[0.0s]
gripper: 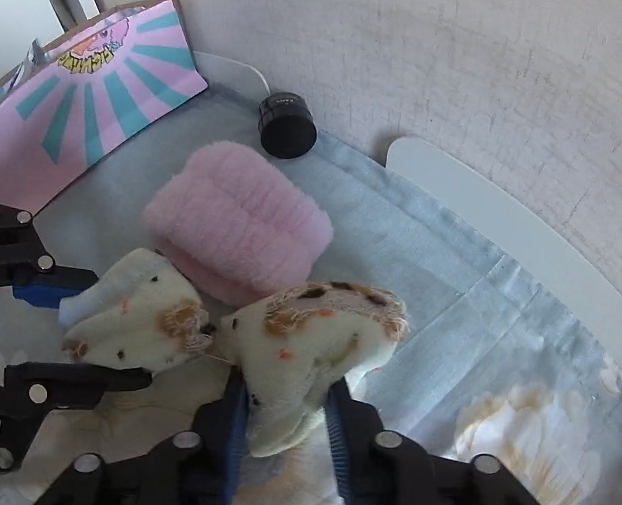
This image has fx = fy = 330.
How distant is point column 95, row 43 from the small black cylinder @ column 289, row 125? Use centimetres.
16.5 centimeters
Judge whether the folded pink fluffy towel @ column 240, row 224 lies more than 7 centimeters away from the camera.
Yep
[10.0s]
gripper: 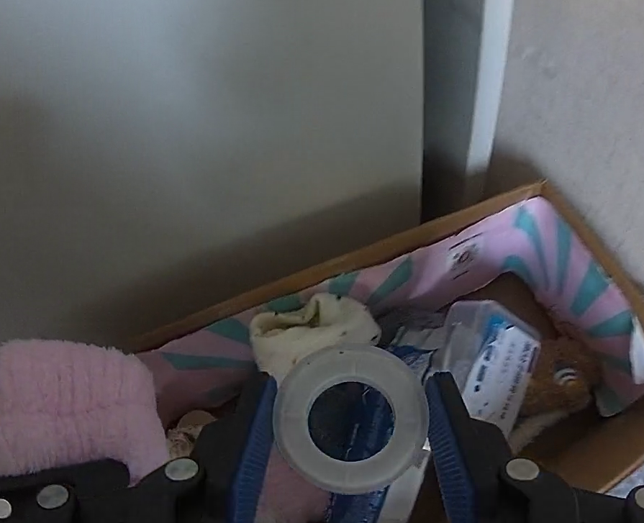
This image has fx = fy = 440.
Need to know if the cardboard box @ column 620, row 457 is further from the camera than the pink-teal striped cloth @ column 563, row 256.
Nope
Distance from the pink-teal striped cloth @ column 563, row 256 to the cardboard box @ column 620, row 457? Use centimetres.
12.5 centimeters
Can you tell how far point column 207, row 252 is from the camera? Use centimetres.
23.9 centimeters
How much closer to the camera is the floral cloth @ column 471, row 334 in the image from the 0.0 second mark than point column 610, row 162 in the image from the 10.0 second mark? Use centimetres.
5.0 centimeters
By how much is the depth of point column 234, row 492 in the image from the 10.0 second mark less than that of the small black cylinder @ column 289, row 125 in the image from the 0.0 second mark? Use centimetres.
11.6 centimeters
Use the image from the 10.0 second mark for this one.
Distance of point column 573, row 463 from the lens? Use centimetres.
19.9 centimeters
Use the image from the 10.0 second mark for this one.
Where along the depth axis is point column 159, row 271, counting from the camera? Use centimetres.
23.1 centimeters
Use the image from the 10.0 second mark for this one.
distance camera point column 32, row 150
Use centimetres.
14.8 centimeters
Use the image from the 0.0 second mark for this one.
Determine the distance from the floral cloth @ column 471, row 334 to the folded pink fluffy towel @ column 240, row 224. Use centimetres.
11.2 centimeters
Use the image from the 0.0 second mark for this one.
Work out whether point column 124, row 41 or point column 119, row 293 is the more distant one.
Point column 124, row 41
